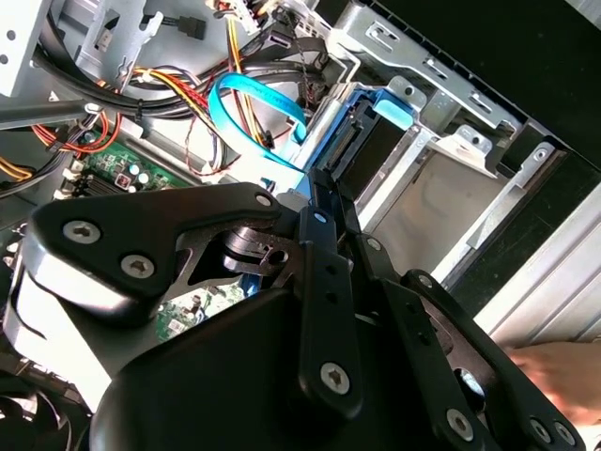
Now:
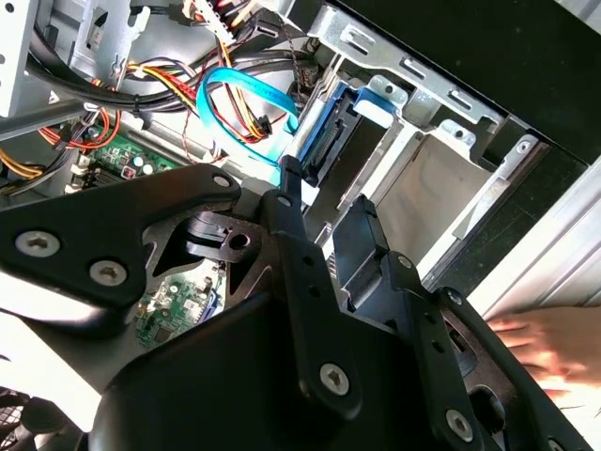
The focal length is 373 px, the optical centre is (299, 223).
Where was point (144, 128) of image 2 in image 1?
[143, 136]
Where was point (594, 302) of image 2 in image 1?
[588, 336]
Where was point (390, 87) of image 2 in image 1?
[409, 89]
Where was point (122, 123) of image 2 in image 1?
[121, 130]
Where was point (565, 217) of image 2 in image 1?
[559, 248]
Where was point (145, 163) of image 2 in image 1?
[141, 171]
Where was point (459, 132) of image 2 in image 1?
[475, 139]
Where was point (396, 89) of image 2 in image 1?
[416, 91]
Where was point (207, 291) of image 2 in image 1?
[194, 311]
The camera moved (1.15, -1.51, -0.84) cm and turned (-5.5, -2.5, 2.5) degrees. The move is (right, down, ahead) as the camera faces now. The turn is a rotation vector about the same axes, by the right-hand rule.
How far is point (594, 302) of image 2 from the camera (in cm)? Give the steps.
In image 1: (588, 336)
Lens distortion: small
With the camera's turn undone = (588, 336) rotated by (5.5, 2.5, -2.5) degrees = (612, 288)
Shift in x = 612 − 594 = 18 px
Pixels from centre = 612 − 299 = 313 px
Depth = (focal length × move right − pixels from centre × move ahead) ÷ shift = (373 × 1.15 − 313 × (-0.84)) ÷ 18 = (428.95 − (-262.92)) ÷ 18 = 691.87 ÷ 18 = 38.4 cm
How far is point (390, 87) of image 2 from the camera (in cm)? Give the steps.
In image 1: (409, 89)
Lens distortion: small
With the camera's turn undone = (409, 89) rotated by (5.5, 2.5, -2.5) degrees = (425, 39)
Shift in y = 39 − 87 = -48 px
Pixels from centre = 39 − 223 = -184 px
Depth = (focal length × move down − pixels from centre × move ahead) ÷ shift = (373 × (-1.51) − (-184) × (-0.84)) ÷ (-48) = (-563.23 − 154.56) ÷ (-48) = -717.79 ÷ (-48) = 15.0 cm
